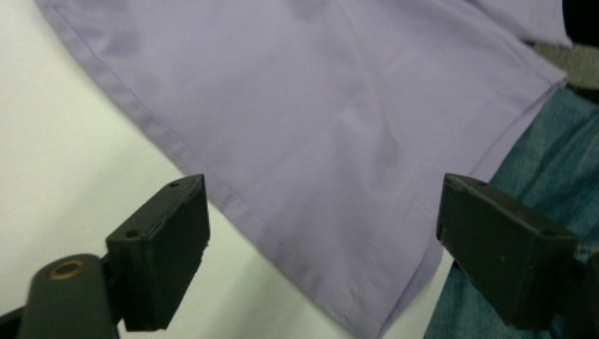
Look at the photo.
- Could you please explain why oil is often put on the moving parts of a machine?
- Oil reduces friction and wear, so the parts move more smoothly and last longer.
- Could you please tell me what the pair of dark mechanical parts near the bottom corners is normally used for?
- Gripping and holding objects
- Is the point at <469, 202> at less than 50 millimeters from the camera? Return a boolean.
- false
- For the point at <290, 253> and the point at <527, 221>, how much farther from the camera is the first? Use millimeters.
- around 84 millimeters
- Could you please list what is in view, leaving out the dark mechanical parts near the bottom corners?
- Lavender cloth, white surface, blue denim
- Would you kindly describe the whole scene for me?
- A lavender cloth with stitched edges lies on a pale, smooth surface, with one corner pointing towards the bottom of the view. Two black gripper fingers reach in from the lower left and right. Blue denim fabric is visible along the right side.
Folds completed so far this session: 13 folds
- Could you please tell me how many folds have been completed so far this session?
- 13 folds
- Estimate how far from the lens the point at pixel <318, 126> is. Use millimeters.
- around 184 millimeters
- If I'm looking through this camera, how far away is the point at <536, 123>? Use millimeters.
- around 265 millimeters
